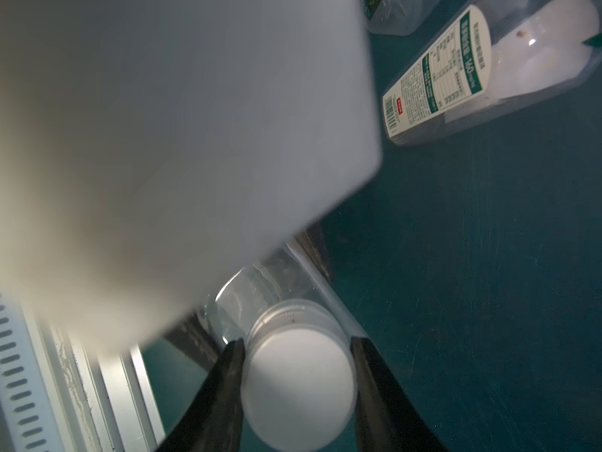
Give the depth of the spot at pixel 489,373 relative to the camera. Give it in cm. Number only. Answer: 28.6
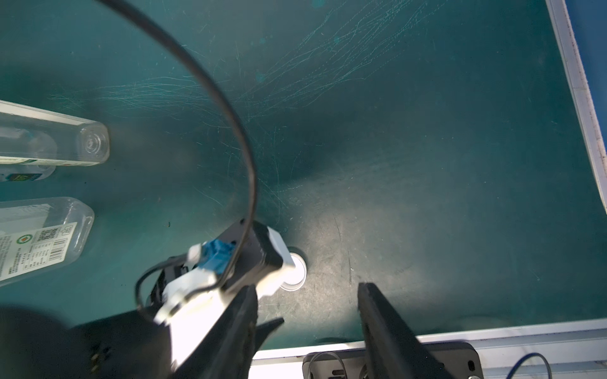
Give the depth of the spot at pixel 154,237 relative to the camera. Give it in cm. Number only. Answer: 30.9
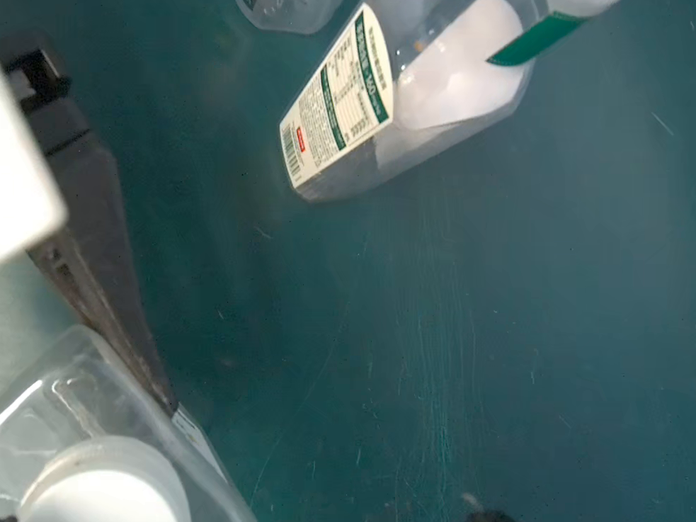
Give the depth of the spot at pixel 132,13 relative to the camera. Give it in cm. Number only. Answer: 26.4
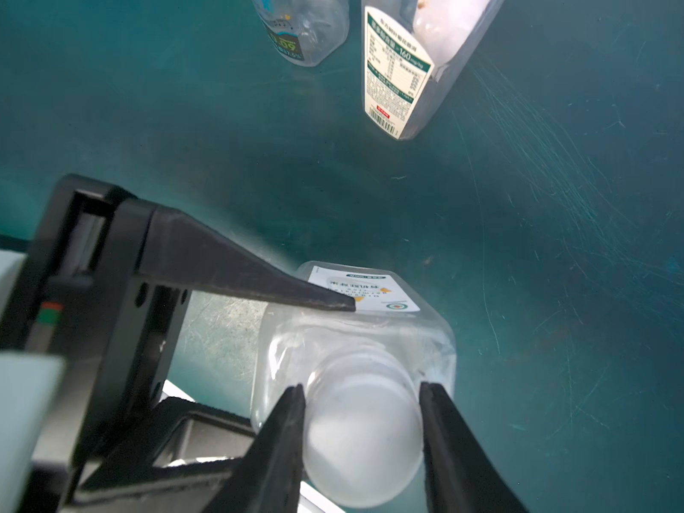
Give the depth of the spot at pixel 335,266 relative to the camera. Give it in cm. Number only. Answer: 25.8
